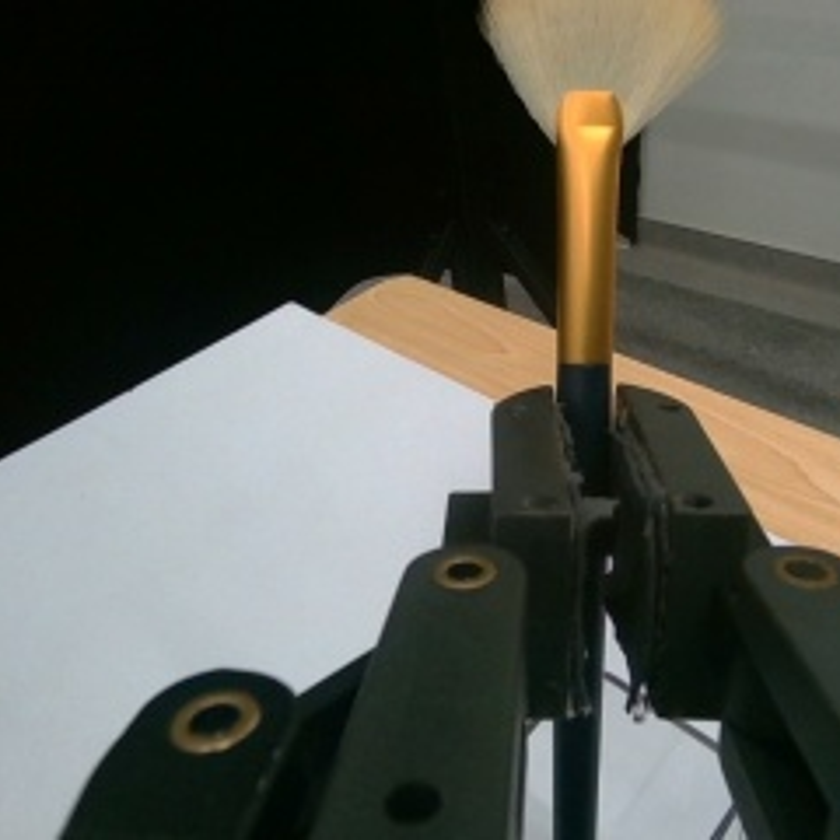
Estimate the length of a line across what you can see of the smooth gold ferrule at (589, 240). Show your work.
Actual span ≈ 3.2 cm
Edge pixels: (589, 92), (589, 362)
Apparent span = 362 − 92 = 270 px
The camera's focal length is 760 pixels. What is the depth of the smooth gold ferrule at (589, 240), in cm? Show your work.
Depth = focal length × actual span ÷ apparent span = 760 × 3.2 ÷ 270 = 9.0 cm
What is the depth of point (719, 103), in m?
1.570
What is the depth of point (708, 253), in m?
1.780
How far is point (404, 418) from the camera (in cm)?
42.1
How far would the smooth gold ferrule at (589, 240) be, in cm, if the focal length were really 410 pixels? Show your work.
Depth = focal length × actual span ÷ apparent span = 410 × 3.2 ÷ 270 = 4.9 cm
